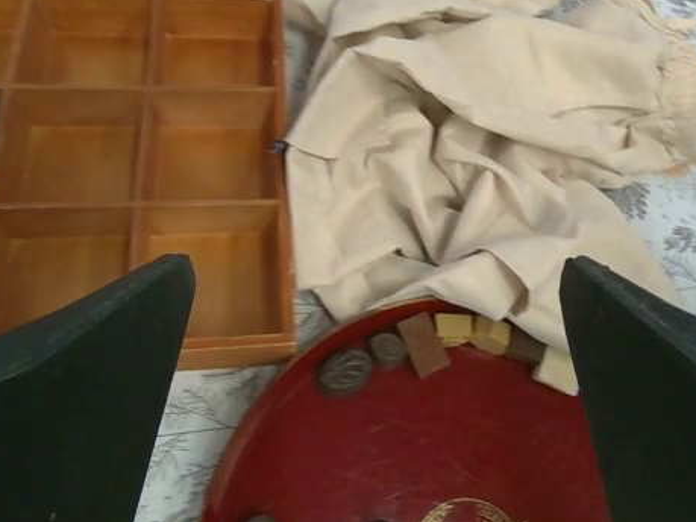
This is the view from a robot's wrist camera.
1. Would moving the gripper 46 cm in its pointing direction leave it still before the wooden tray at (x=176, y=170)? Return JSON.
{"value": false}
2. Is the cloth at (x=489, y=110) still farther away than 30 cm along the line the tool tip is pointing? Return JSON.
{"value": false}
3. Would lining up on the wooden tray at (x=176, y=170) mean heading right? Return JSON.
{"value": false}
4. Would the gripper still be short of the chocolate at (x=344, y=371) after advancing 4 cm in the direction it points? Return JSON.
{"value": true}
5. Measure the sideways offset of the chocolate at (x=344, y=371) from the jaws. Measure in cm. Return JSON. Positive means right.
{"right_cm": -2.3}
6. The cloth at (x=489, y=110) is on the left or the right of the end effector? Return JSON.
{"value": "right"}
